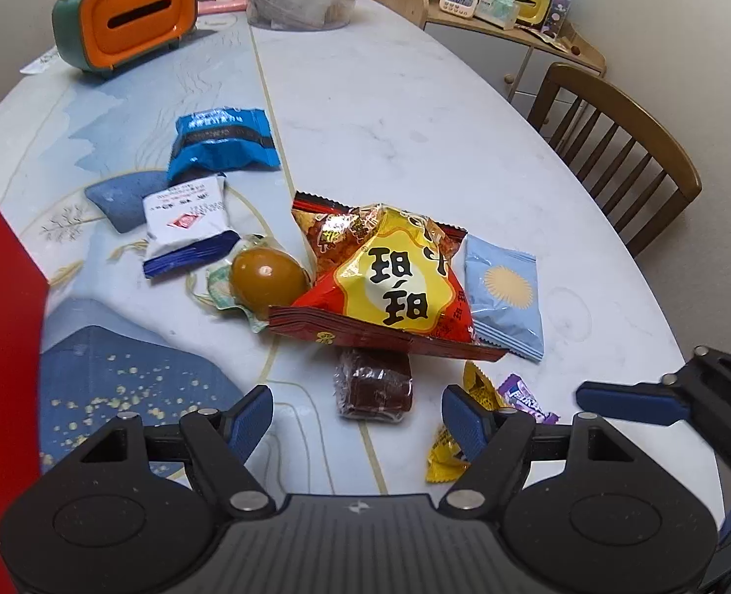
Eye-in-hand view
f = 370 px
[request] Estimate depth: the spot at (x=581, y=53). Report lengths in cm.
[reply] Roughly 73.6 centimetres from the viewpoint.
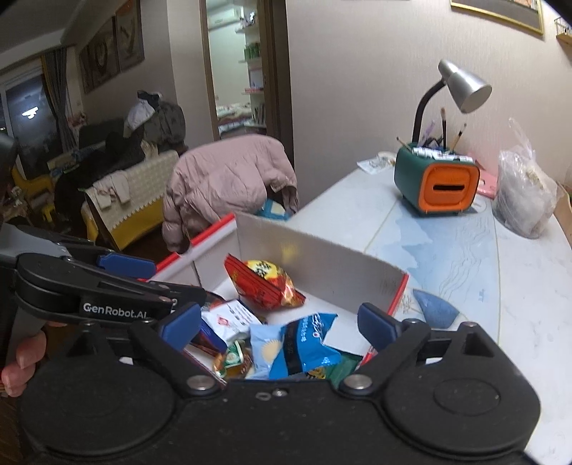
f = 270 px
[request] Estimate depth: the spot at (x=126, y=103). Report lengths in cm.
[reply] Roughly 202.0 centimetres from the viewpoint.
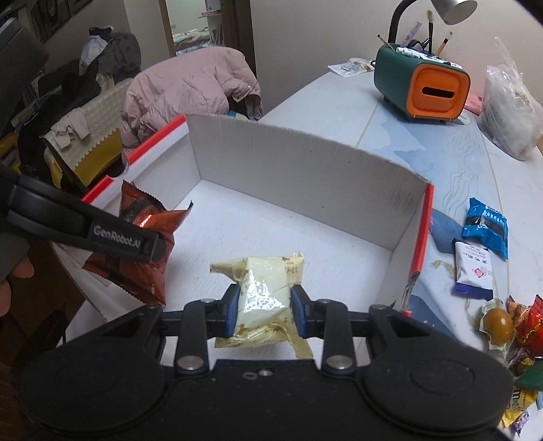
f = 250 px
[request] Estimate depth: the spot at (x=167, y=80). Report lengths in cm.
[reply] Roughly 75.6 centimetres from the viewpoint.
